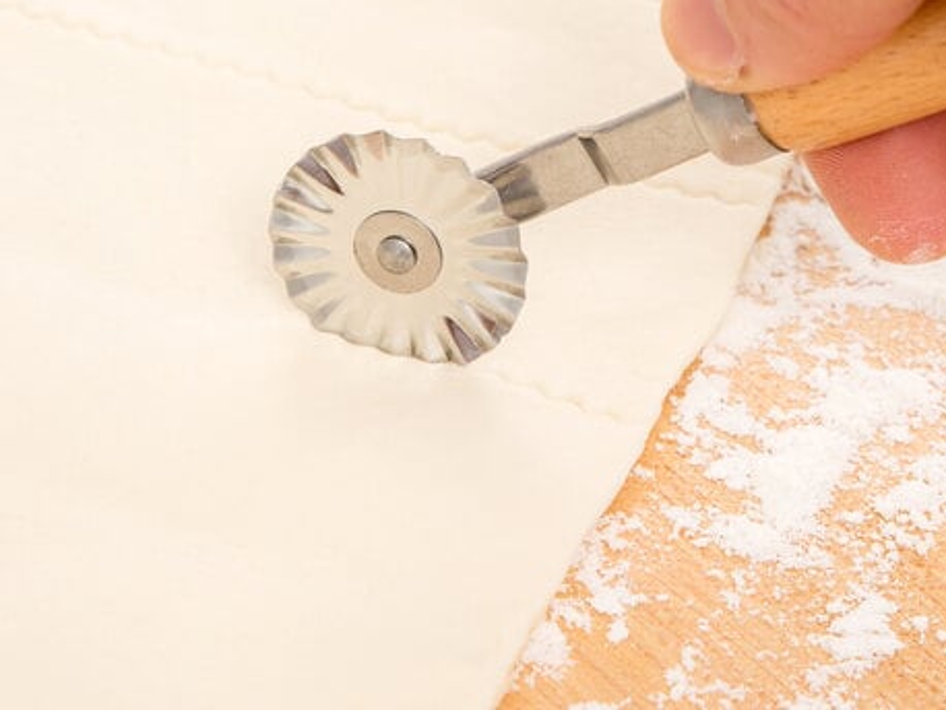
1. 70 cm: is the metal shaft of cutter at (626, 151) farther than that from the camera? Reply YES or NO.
NO
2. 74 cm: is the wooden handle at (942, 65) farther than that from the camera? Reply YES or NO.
NO
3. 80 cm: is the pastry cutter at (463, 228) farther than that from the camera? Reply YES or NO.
NO
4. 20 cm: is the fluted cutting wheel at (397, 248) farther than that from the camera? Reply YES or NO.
YES
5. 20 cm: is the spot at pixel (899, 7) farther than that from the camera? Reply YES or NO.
YES
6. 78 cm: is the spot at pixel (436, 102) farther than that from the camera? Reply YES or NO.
NO
